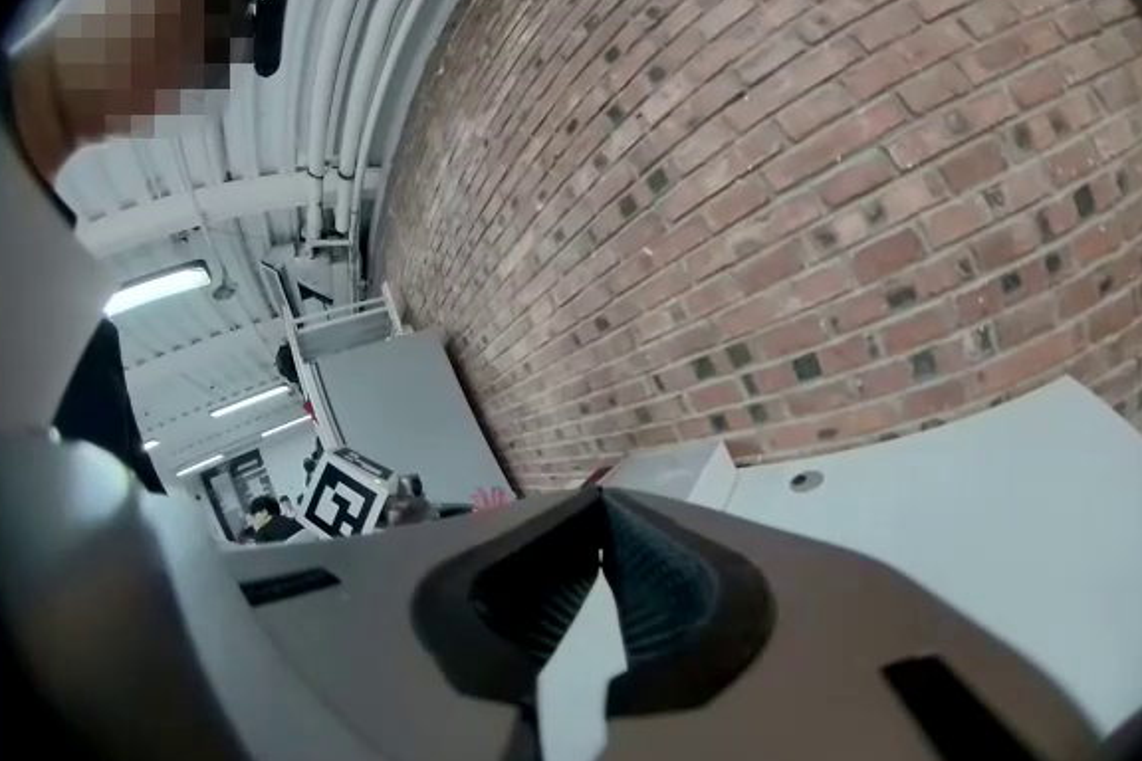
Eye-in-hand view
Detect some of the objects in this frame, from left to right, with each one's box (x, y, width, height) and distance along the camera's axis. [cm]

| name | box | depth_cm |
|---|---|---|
| grey panel | [317, 331, 193, 172] | 95.5 |
| white box | [601, 440, 137, 69] | 45.7 |

